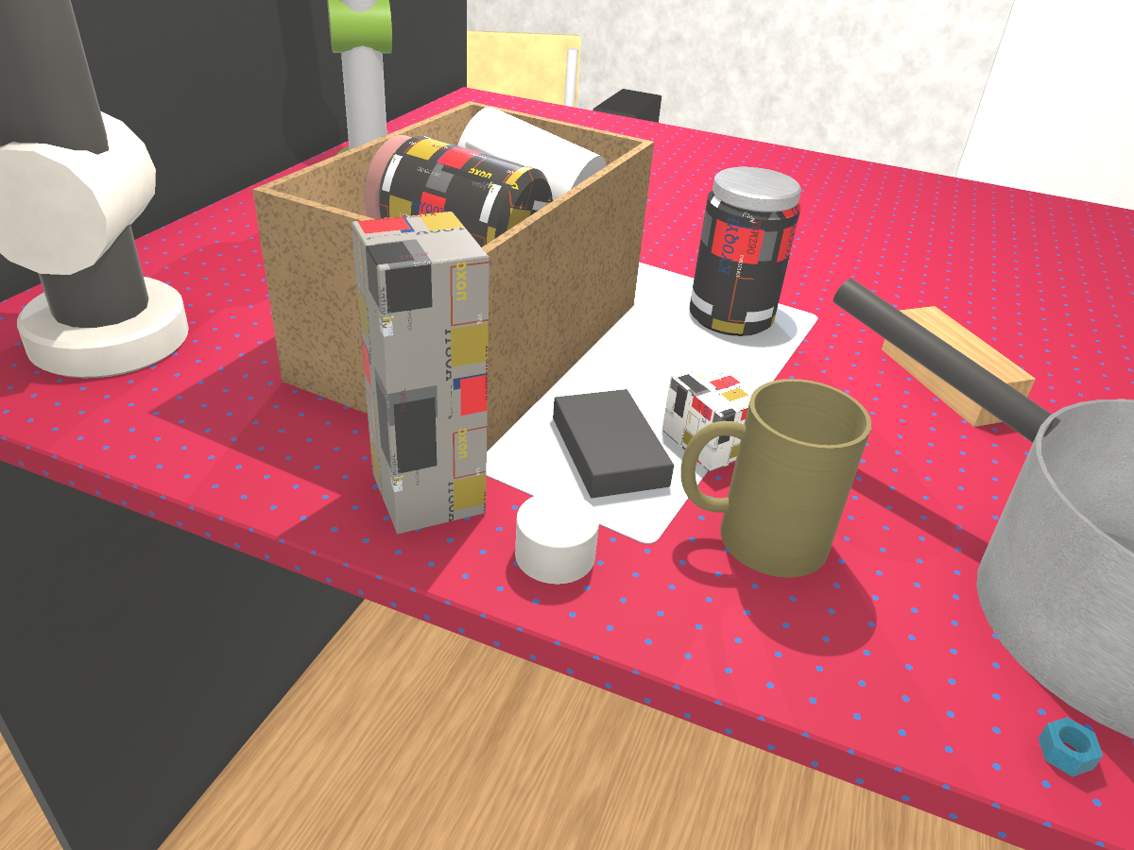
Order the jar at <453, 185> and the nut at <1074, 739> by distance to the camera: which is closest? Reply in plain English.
Comparing the jar at <453, 185> and the nut at <1074, 739>, the smaller distance from the camera belongs to the nut.
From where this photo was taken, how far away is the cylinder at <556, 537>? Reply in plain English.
From where the picture was taken, the cylinder at <556, 537> is about 55.2 cm away.
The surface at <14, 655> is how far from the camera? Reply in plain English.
The surface at <14, 655> is at a depth of 94.3 cm.
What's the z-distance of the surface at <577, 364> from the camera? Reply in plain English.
Measured from the camera, the surface at <577, 364> is 78.9 cm away.
